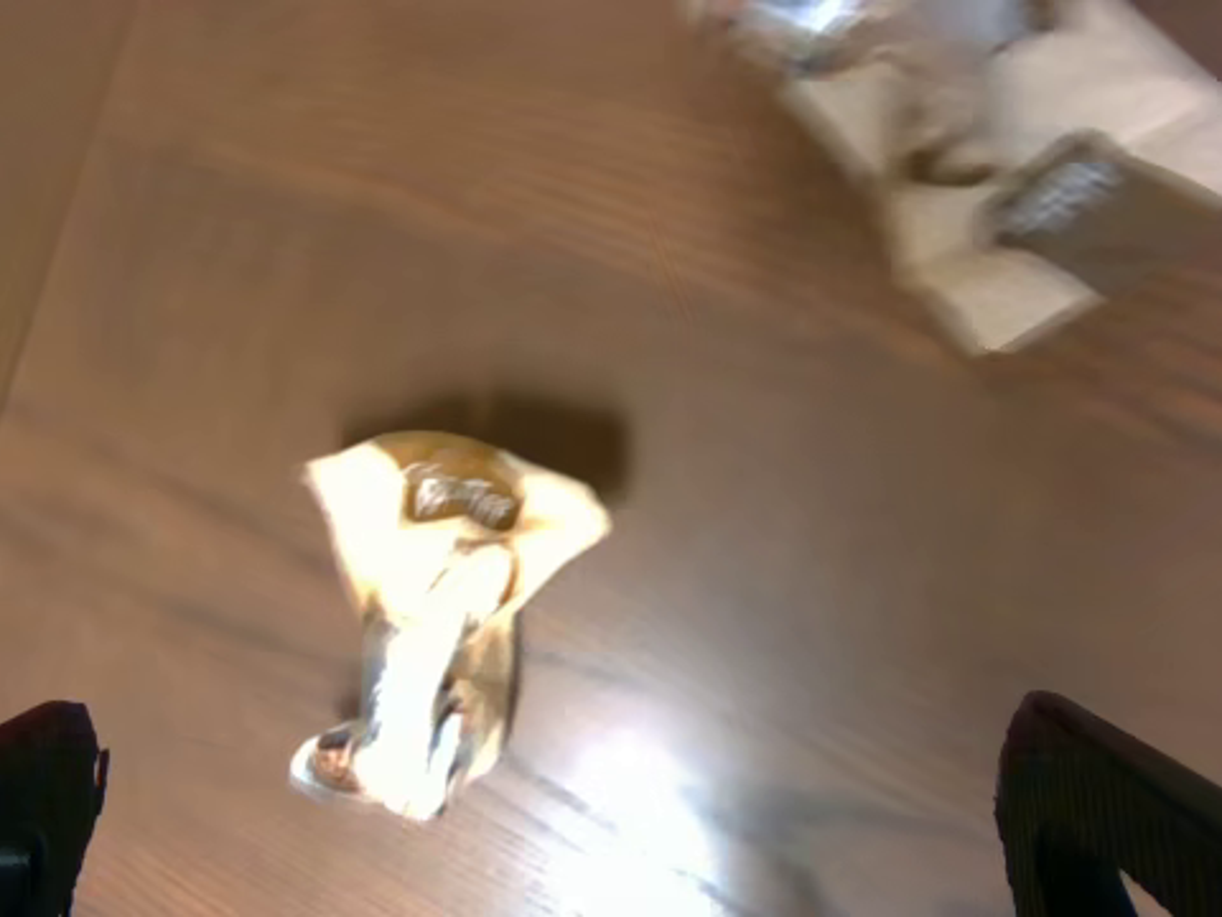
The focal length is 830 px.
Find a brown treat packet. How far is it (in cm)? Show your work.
Pixel: (459, 523)
Endpoints: (384, 807), (470, 442)
Size in the image = √((470 - 384)² + (807 - 442)²) = 375 px
Actual size ≈ 17.0 cm
Depth = focal length · actual size / size in the image = 830 · 17.0 / 375 = 37.6 cm
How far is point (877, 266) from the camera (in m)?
0.37
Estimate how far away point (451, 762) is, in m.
0.37
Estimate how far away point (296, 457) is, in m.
0.46
